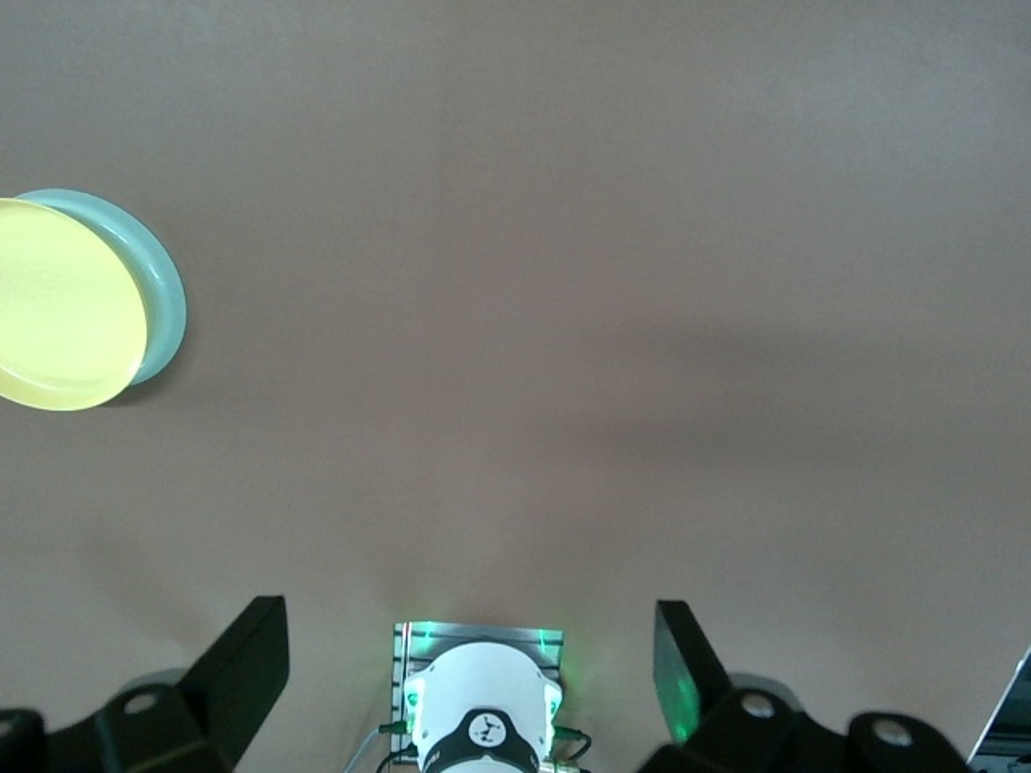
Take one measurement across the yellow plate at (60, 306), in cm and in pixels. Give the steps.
Actual span ≈ 17.1 cm
Edges: (73, 219), (73, 409)
Span in the image = 409 - 219 = 190 px
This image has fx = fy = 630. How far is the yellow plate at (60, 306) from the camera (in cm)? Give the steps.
Distance = focal length * actual span / span in the image = 630 * 17.1 / 190 = 56.7 cm
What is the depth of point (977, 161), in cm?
54.5
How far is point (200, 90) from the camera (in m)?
0.509
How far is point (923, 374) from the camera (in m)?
0.614
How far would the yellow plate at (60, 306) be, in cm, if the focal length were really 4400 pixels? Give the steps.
Distance = focal length * actual span / span in the image = 4400 * 17.1 / 190 = 396.0 cm
